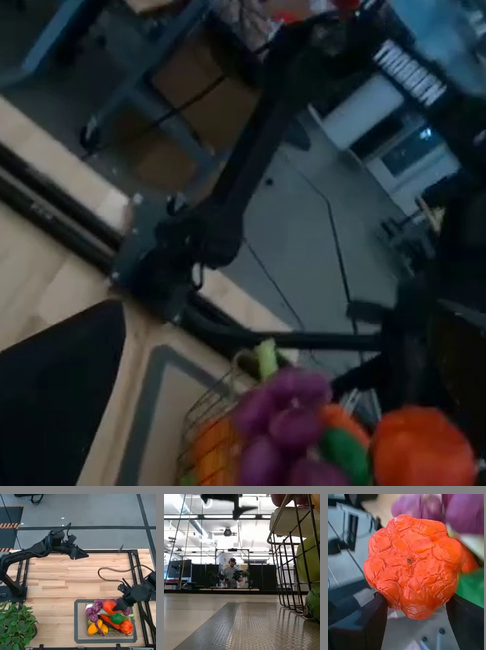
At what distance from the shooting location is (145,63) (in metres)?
2.037

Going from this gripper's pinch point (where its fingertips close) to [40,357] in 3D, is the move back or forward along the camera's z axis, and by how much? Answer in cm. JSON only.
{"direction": "back", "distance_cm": 3.7}

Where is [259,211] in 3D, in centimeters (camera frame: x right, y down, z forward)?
(13.4, -25.2, 349.4)

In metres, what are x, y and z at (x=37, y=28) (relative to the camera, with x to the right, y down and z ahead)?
(-1.220, -1.268, 2.584)

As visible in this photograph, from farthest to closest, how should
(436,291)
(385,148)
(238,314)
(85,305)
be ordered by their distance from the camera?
(385,148) → (238,314) → (85,305) → (436,291)

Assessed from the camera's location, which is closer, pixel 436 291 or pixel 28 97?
pixel 436 291

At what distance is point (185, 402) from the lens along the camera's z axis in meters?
0.571

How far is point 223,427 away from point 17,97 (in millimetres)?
2007

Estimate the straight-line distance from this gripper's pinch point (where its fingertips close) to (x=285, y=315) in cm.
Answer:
276.0

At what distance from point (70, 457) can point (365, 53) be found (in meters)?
0.480

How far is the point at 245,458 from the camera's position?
381mm

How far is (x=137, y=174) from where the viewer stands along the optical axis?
2.389m

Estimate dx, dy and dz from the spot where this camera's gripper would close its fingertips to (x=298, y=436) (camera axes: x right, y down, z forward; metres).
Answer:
(0.038, 0.148, 0.267)

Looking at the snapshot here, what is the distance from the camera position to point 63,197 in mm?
600

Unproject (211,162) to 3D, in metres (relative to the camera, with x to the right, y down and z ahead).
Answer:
(-0.174, -0.439, 2.400)

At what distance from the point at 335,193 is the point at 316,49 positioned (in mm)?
4942

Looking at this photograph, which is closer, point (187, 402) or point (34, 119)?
point (187, 402)

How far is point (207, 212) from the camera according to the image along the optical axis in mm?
562

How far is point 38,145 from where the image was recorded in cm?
64.9

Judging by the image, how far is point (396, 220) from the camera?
5.918 meters

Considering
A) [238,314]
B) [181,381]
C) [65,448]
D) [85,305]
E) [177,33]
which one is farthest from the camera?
[177,33]

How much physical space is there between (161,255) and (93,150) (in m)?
1.805

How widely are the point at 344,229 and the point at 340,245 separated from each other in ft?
1.694

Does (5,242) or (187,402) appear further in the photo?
(187,402)

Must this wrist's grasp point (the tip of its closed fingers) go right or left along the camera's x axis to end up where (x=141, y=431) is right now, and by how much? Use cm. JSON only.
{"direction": "left", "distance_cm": 12.7}

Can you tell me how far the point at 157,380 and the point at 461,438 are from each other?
35.6cm

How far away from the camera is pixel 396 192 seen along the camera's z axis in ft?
18.864
